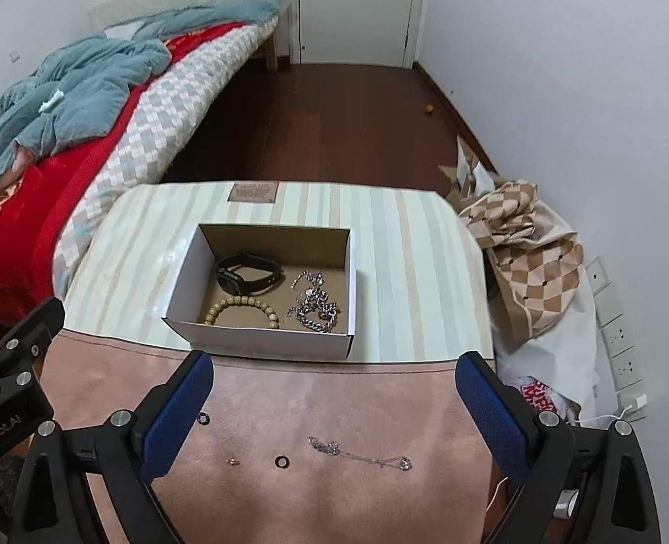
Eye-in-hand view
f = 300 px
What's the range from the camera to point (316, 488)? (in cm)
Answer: Approx. 23.8 centimetres.
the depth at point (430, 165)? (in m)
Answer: Approx. 1.227 metres.
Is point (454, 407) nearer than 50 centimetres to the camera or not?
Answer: Yes.
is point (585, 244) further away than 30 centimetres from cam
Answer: Yes.
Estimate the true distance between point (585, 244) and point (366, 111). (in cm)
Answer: Approx. 126.2 centimetres.
